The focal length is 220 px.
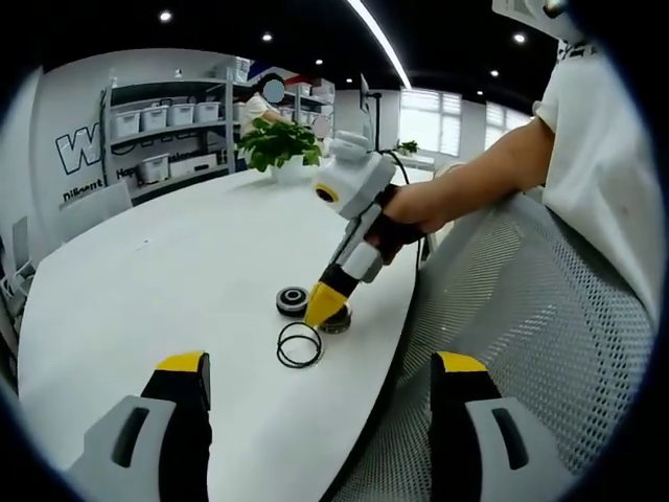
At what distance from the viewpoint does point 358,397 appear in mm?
169

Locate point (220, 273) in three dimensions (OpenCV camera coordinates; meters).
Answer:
(-0.177, 0.030, 0.329)

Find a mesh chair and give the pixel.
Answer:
(491,303)

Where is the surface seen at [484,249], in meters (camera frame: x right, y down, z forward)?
(0.190, -0.007, 0.221)

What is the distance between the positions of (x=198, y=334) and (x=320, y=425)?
0.17 m

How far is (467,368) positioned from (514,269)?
142 mm

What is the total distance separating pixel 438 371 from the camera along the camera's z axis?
0.08 meters

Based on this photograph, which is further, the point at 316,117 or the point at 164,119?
the point at 316,117

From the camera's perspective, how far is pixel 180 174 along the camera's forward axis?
1948 millimetres

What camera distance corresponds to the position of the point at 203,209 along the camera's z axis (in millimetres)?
629

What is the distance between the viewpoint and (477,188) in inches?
8.03

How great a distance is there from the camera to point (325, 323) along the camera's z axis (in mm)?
233

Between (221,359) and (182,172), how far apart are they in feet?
8.40

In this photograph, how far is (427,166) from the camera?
3095 mm

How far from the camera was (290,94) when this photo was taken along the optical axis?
2.90 metres

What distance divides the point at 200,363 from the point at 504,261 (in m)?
0.26

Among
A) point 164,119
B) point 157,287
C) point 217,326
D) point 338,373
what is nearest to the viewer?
point 338,373

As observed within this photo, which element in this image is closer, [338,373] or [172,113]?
[338,373]
